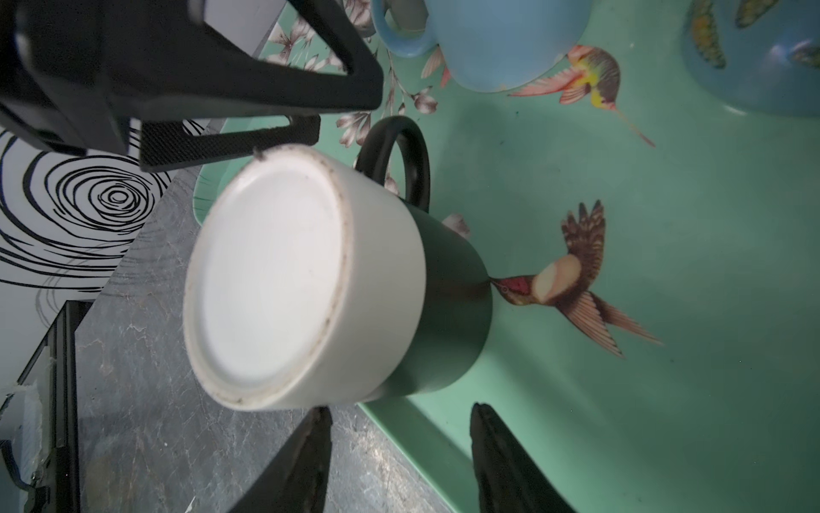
For the light blue mug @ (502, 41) to switch to the other side of the gripper, must it move left or right in the camera's view?
A: left B: right
A: left

In the camera's view, which direction should the gripper travel to reach the light blue mug, left or right?
A: left B: right
B: right

